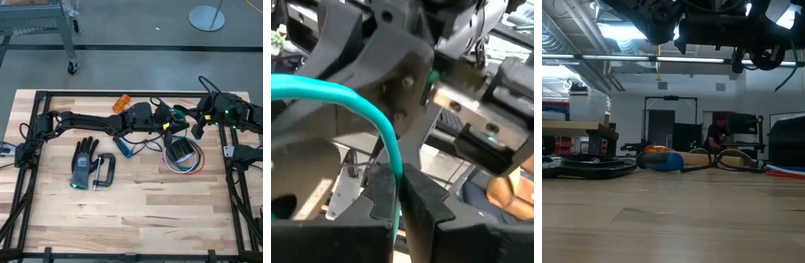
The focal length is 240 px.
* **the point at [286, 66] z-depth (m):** 1.63
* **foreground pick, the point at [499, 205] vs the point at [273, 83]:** point at [273, 83]
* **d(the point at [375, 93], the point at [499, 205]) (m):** 1.41
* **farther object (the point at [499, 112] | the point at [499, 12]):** point at [499, 12]
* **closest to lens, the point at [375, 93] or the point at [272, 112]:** point at [272, 112]
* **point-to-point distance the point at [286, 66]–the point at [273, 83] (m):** 1.83
